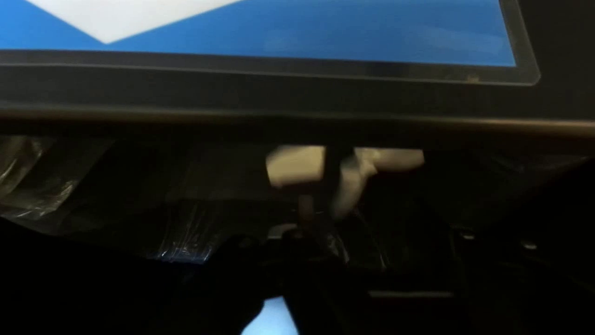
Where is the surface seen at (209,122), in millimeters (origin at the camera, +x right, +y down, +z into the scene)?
(-29, -15, 112)

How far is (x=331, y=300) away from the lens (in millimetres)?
85

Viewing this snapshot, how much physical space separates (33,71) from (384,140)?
0.395ft

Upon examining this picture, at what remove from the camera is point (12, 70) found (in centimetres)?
11.5

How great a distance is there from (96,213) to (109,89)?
27.5cm

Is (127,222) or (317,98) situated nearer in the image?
(317,98)

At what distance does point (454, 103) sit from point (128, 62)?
4.23 inches

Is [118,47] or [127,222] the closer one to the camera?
[118,47]

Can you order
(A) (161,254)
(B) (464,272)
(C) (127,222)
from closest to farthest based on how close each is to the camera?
(B) (464,272)
(C) (127,222)
(A) (161,254)

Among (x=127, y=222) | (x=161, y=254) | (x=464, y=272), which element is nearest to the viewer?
(x=464, y=272)

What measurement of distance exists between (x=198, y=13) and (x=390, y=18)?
69 millimetres

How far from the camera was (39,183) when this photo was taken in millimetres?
270

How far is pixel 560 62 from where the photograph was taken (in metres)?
0.111

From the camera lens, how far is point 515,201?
22.2 centimetres

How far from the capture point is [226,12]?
0.404 ft

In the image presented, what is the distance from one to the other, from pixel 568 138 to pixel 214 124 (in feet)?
0.369

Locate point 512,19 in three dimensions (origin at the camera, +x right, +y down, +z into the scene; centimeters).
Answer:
(7.5, -5.2, 11.9)

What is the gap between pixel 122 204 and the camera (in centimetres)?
37.2

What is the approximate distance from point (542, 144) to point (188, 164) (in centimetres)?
46.6

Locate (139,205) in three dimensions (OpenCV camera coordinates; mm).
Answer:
(-190, 43, 406)

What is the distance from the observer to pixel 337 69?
0.112m

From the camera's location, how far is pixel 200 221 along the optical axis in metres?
0.487

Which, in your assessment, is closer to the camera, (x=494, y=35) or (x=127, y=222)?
(x=494, y=35)
